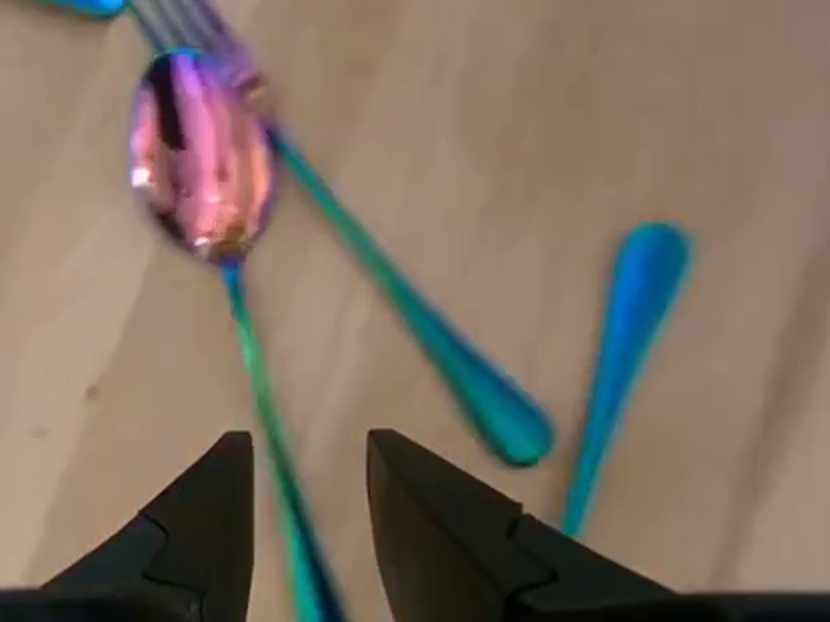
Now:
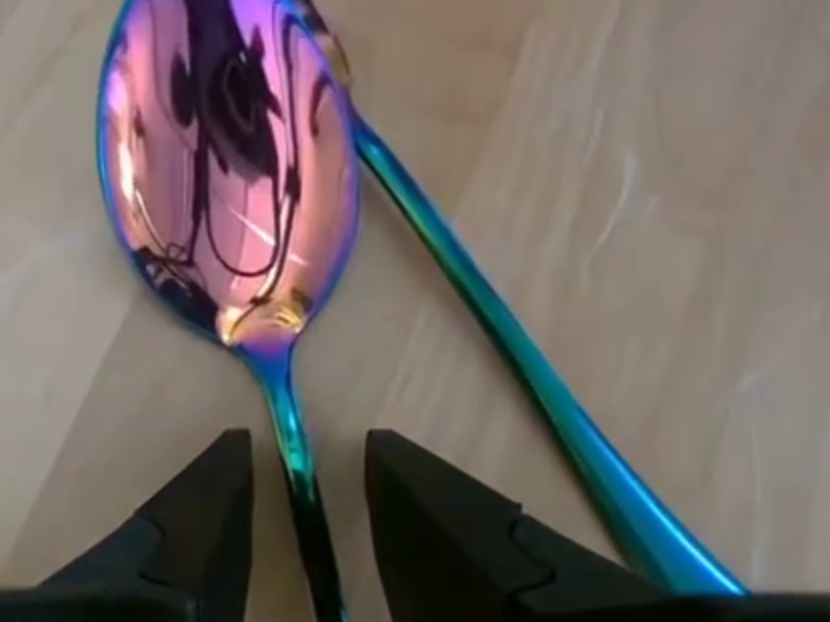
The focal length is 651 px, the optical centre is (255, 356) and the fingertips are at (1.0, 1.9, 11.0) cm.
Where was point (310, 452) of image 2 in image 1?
[254, 321]
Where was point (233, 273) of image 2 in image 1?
[198, 218]
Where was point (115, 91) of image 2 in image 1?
[135, 139]
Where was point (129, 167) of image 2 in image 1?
[144, 175]
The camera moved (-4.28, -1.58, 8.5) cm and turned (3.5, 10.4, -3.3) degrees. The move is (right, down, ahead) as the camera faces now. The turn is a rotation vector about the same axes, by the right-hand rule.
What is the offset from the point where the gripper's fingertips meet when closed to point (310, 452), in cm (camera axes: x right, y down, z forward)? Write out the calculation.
Same point in image 1: (254, 321)
Lens distortion: small
Corrected for the turn = (254, 321) rotated by (-3.5, -10.4, 3.3) degrees = (136, 357)
Disparity in x = 136 − 310 = -174 px
Pixels from centre = 136 − 255 = -119 px
Depth = (focal length × move right − pixels from centre × move ahead) ÷ disparity = (651 × (-4.28) − (-119) × 8.5) ÷ (-174) = (-2786.28 − (-1011.5)) ÷ (-174) = -1774.78 ÷ (-174) = 10.2 cm
Right of the camera = (x − centre x) × depth ÷ focal length = (310 − 255) × 10.2 ÷ 651 = 0.9 cm
Down from the camera = (y − centre y) × depth ÷ focal length = (452 − 356) × 10.2 ÷ 651 = 1.5 cm
Offset = (right, down, depth) − fingertips = (0.9, 1.5, 10.2) − (1.0, 1.9, 11.0) = (-0.1, -0.4, -0.8) cm
Would the fingertips close on that exact spot? yes
